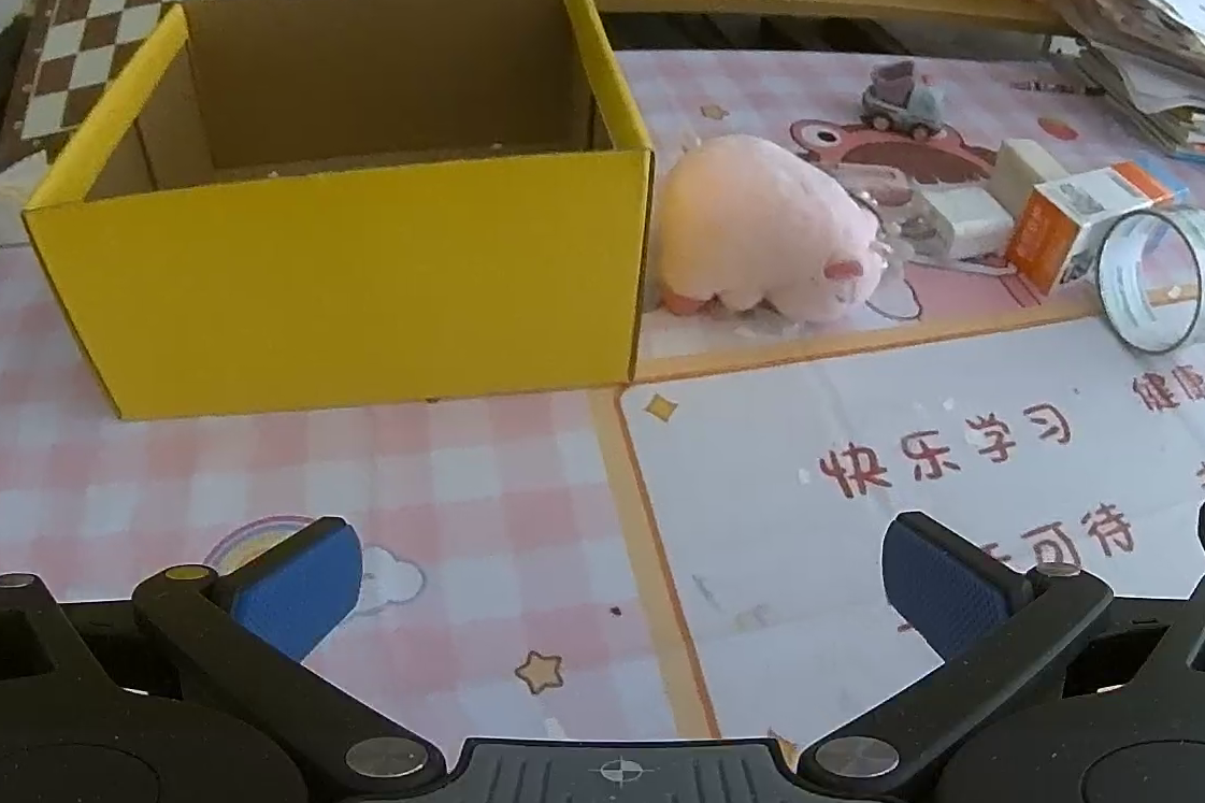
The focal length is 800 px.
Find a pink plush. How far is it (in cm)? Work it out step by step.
Location: (750, 224)
Edge pixels: (765, 301), (776, 145)
Span in the image = sqrt((776 - 765)^2 + (301 - 145)^2) = 156 px
True span ≈ 7.2 cm
Depth = focal length * true span / span in the image = 800 * 7.2 / 156 = 36.9 cm
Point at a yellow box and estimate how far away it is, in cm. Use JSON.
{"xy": [392, 189], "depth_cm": 26.7}
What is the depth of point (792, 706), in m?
0.249
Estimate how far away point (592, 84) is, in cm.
34.6
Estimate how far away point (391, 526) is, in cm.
29.1
